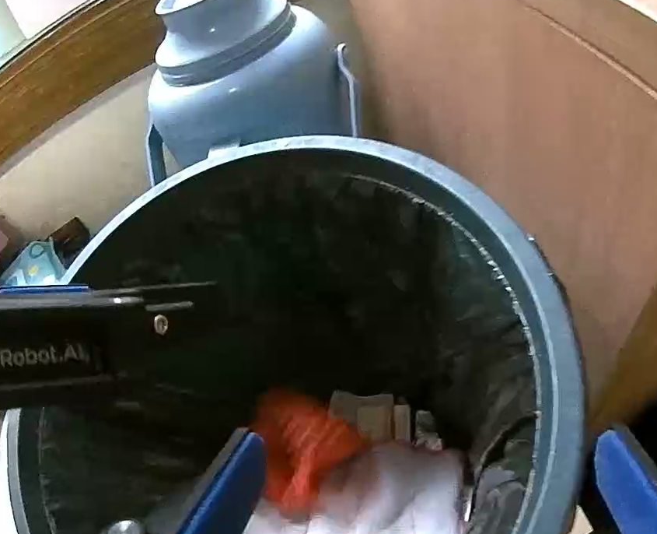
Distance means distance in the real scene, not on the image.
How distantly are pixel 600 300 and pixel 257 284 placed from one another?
205mm

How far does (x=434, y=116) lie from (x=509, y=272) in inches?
7.42

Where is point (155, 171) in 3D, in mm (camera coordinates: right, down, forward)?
(-142, -77, 366)

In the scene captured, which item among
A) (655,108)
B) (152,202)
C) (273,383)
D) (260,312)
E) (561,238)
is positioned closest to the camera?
(655,108)

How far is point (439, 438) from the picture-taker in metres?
0.406

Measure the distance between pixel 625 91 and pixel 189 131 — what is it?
268 mm

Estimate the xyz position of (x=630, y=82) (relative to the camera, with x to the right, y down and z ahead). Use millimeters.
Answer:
(93, -62, 124)

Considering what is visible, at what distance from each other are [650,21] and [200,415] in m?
0.345

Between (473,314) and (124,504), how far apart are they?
22.3 centimetres

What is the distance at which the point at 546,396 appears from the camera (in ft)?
0.484

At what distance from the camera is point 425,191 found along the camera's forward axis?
0.707 ft

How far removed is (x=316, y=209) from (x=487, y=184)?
0.368 ft

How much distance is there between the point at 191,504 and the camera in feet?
0.283

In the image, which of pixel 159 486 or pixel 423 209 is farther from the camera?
pixel 159 486

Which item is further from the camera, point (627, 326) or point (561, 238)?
point (561, 238)

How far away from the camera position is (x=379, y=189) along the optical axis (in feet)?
0.779

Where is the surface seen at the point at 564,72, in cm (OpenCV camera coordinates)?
(8.7, -7.8, 16.0)

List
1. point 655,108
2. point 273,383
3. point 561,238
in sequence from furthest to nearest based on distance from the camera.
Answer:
point 273,383 > point 561,238 > point 655,108

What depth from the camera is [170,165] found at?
0.385m

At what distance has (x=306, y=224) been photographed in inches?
10.82

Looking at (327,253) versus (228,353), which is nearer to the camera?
(327,253)

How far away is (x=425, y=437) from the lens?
40.8cm

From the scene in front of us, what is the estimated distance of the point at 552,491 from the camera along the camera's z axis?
0.123m
